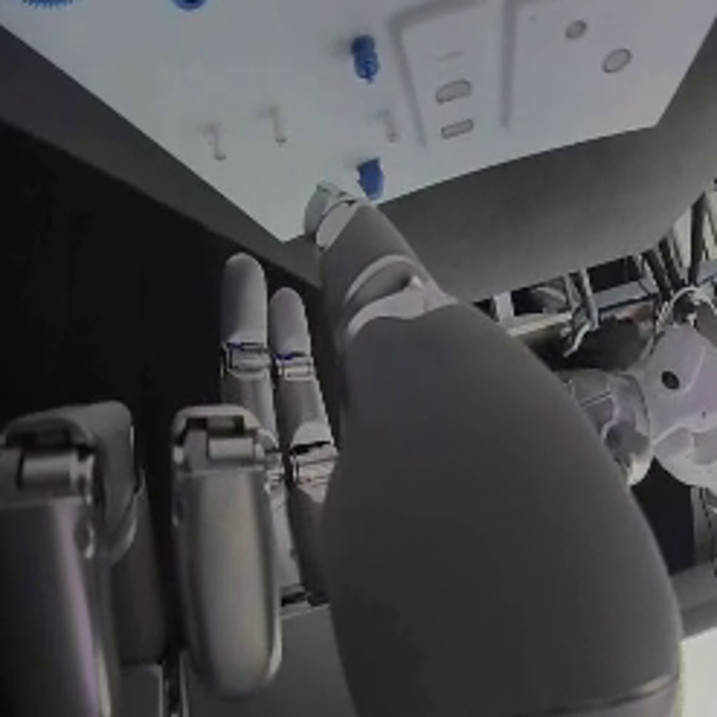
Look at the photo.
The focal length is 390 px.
From where the picture was taken, the spot at pixel 608,56 is about 199 mm away.
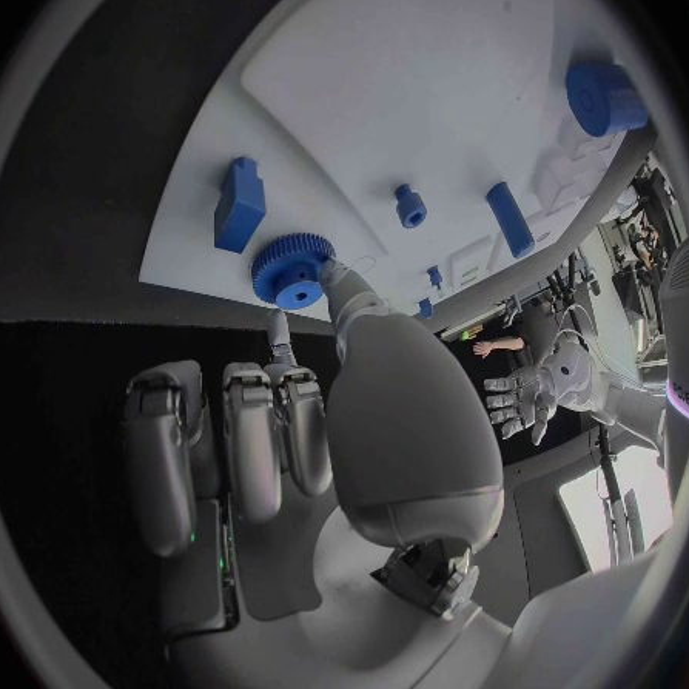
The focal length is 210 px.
From where the picture was taken, the blue block at pixel 241,204 is about 57 mm away.
